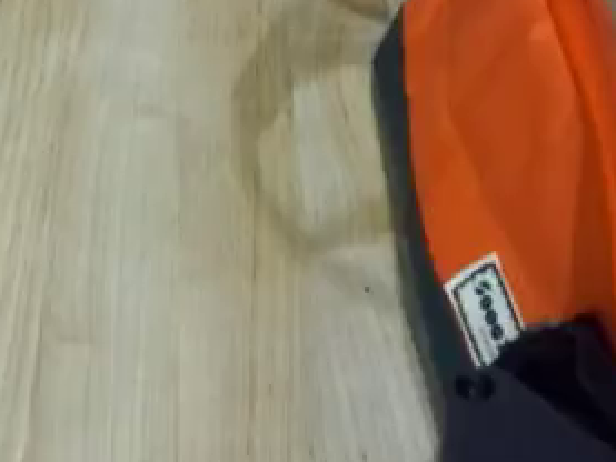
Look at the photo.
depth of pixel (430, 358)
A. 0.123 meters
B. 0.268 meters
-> B. 0.268 meters
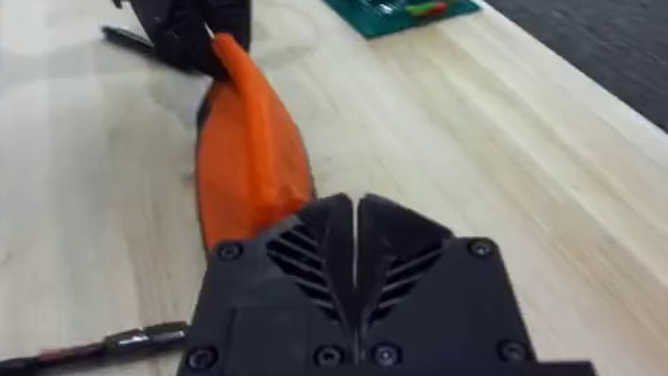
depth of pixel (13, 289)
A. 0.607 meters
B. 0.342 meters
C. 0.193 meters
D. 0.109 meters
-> B. 0.342 meters
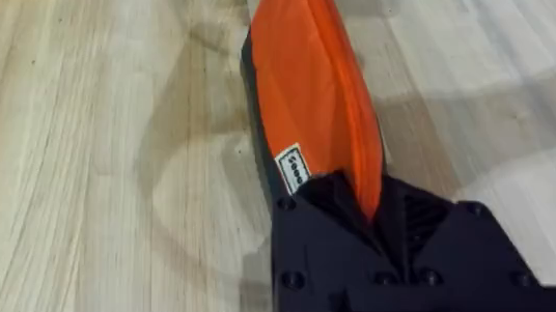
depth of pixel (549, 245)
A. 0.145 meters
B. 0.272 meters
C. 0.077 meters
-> B. 0.272 meters
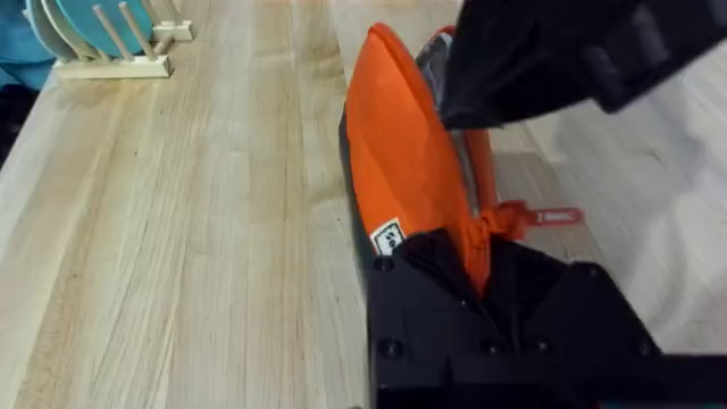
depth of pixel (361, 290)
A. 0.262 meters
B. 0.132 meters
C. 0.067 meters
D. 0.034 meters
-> A. 0.262 meters
